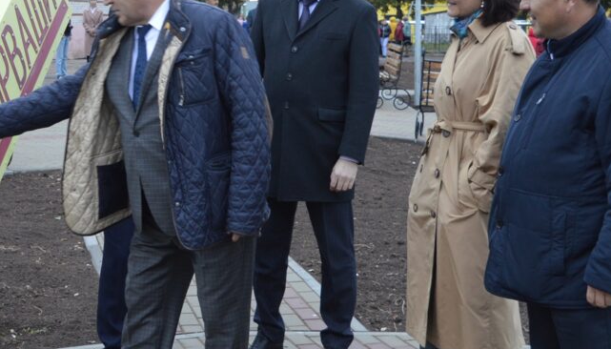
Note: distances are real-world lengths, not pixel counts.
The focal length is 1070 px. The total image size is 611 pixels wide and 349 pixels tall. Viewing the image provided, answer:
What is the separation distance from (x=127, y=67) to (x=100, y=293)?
135 cm

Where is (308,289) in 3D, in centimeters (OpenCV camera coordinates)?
(1, 75, 702)

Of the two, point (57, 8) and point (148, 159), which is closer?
point (148, 159)

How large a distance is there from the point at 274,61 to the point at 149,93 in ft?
4.12

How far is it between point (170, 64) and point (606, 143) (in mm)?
1558

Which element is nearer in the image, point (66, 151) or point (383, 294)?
point (66, 151)

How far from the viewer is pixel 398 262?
313 inches

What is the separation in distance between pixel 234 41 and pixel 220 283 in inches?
37.0

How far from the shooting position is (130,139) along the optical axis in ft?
13.5

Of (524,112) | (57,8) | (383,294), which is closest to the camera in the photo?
(524,112)

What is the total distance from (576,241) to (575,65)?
56 centimetres

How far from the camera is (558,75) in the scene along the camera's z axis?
360 cm

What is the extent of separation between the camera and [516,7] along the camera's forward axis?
14.0 ft

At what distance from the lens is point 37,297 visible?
21.2 feet

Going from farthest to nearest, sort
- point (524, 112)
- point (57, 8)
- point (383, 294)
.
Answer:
point (383, 294), point (57, 8), point (524, 112)

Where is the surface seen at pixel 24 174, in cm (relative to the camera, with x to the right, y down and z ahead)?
(-287, 0, 1073)

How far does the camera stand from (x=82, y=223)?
413 centimetres

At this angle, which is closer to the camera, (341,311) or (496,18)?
(496,18)

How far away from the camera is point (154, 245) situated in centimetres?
418

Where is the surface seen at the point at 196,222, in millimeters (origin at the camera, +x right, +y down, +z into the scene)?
(-406, 180, 3989)

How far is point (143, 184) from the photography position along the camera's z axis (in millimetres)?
4092

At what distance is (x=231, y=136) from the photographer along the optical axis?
4.09 m

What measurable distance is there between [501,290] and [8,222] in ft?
18.6
